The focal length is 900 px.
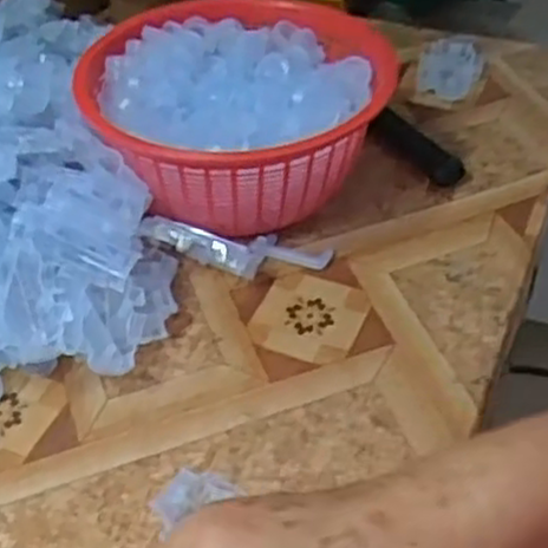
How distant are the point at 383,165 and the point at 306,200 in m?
0.087

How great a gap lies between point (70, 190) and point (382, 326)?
0.191 meters

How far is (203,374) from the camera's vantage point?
473mm

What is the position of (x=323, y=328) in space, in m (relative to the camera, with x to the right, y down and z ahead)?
(0.026, 0.031, 0.500)

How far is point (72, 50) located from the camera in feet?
2.257

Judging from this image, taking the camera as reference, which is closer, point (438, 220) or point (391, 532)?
point (391, 532)

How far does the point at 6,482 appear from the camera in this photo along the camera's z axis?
0.415m

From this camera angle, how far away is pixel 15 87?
549 millimetres

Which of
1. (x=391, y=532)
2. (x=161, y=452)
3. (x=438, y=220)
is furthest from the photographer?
(x=438, y=220)

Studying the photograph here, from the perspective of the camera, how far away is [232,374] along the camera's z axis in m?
0.473

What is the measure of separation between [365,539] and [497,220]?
329 millimetres

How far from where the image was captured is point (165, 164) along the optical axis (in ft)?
1.686

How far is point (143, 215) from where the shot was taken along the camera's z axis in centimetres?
52.6

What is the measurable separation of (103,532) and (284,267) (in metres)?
0.205

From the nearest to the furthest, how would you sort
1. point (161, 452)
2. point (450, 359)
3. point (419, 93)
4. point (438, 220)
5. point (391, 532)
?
point (391, 532) < point (161, 452) < point (450, 359) < point (438, 220) < point (419, 93)

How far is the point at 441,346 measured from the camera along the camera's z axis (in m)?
0.487

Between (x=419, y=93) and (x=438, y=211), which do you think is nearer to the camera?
(x=438, y=211)

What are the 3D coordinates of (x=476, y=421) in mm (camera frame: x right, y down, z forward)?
(98, 73, 449)

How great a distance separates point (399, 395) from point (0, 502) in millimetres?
204

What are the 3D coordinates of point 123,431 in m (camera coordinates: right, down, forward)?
(-0.075, 0.079, 0.442)

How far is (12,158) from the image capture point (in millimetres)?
516

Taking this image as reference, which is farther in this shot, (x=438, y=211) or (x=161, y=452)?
(x=438, y=211)

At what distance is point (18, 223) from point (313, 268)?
0.564 ft
